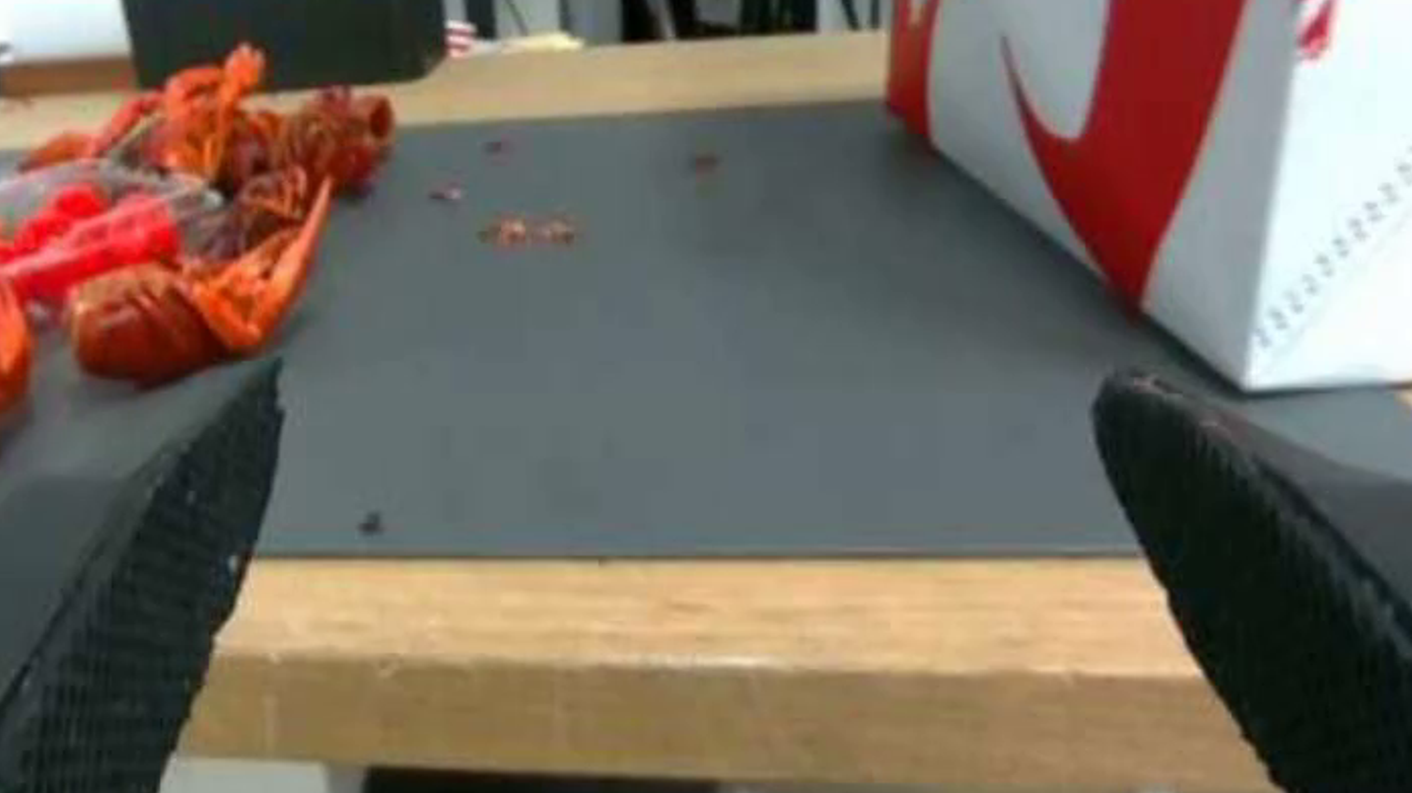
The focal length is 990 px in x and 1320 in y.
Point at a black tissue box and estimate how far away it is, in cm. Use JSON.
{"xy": [351, 13], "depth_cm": 75.4}
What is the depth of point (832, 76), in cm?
65.9
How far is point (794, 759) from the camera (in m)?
0.202
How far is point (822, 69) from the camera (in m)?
0.675
